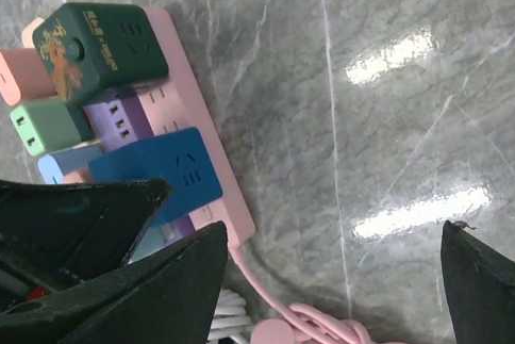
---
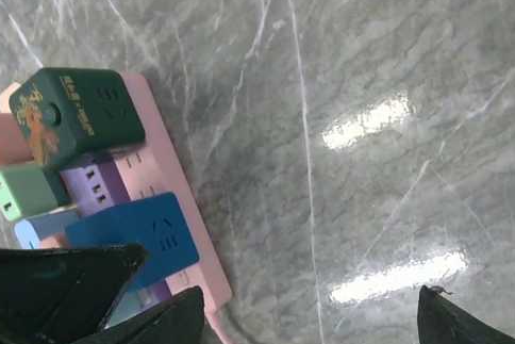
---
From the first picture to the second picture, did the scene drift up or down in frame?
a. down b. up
a
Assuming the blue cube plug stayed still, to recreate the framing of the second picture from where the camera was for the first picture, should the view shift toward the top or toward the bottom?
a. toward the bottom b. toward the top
b
